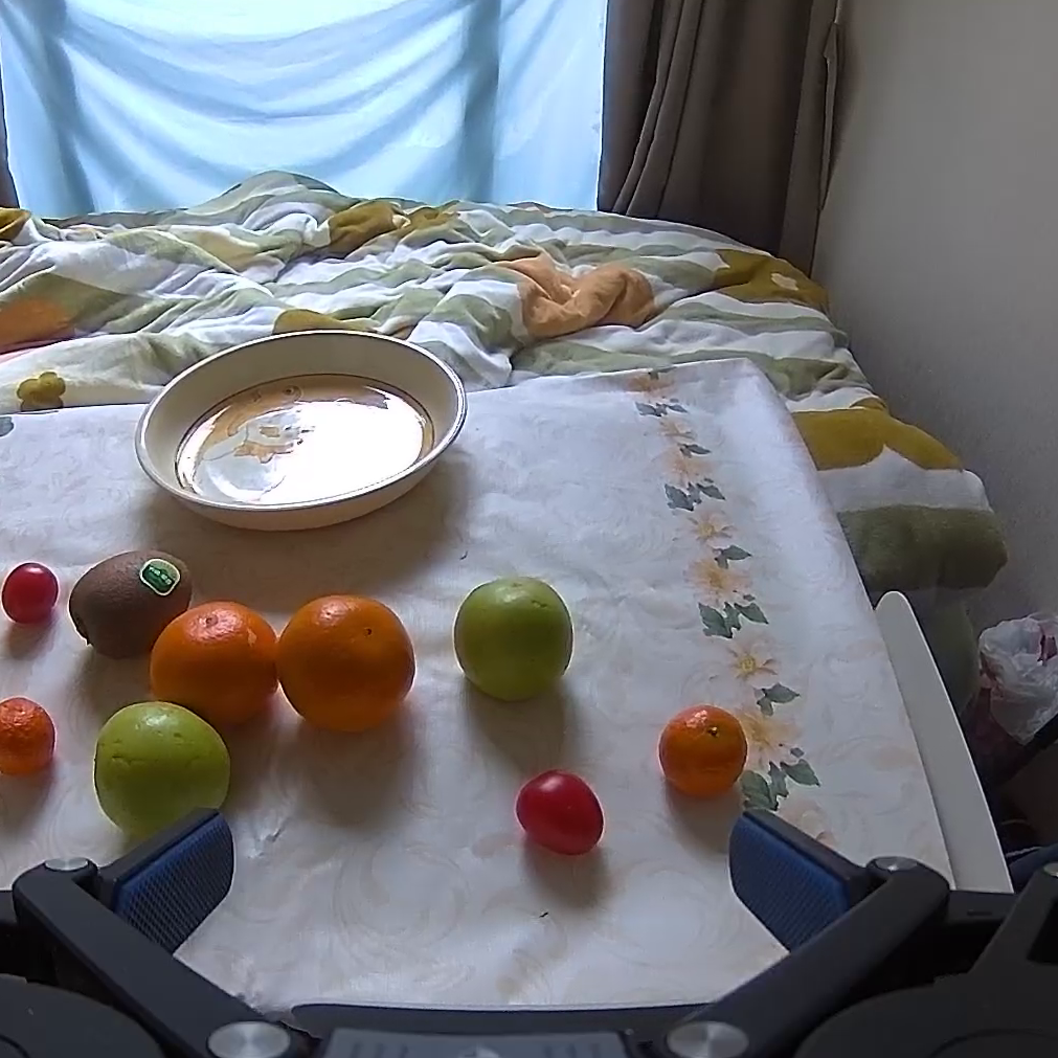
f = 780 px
Operator: Suppose the tomato @ (560, 812) gets towed away from the kiwi. Which side of the tomato @ (560, 812) is at the back, right or left?
A. left B. right
Robot: A
Operator: If the tomato @ (560, 812) is tapped gently on its left side as the camera sees it, so it shifts a bit, are the kiwi and the tomato @ (560, 812) further apart or closer together afterwards?
A. further apart B. closer together
Robot: A
Operator: With a gradient filter shading the upper part of the frame, which of the kiwi or the tomato @ (560, 812) receives heavier shading?
A. the tomato B. the kiwi
Robot: B
